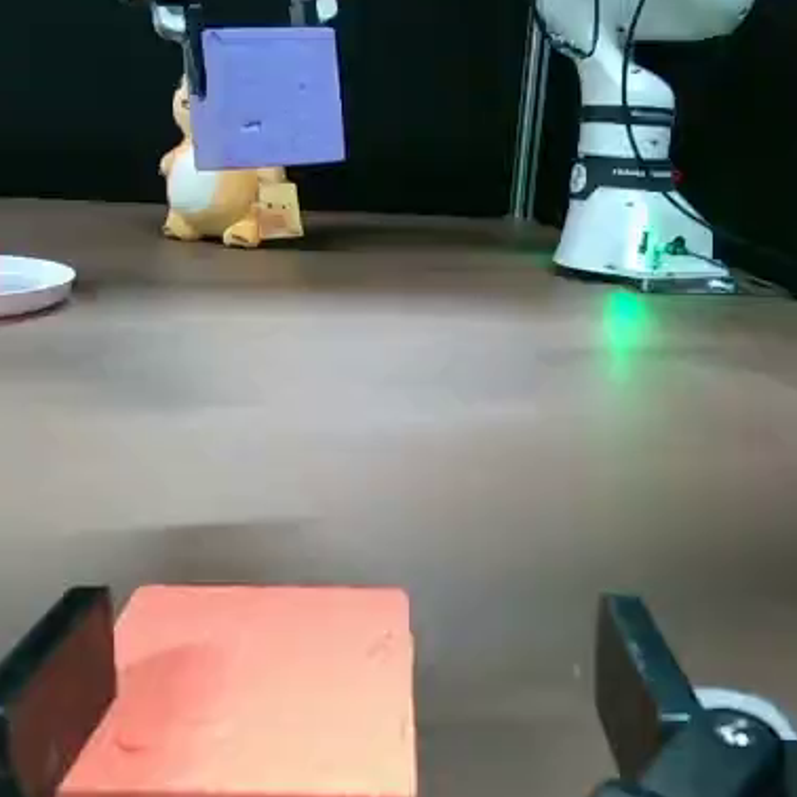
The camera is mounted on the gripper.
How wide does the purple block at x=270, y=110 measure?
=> 0.065 m
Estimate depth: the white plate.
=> 0.643 m
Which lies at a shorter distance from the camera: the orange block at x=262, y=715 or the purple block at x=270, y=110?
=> the orange block
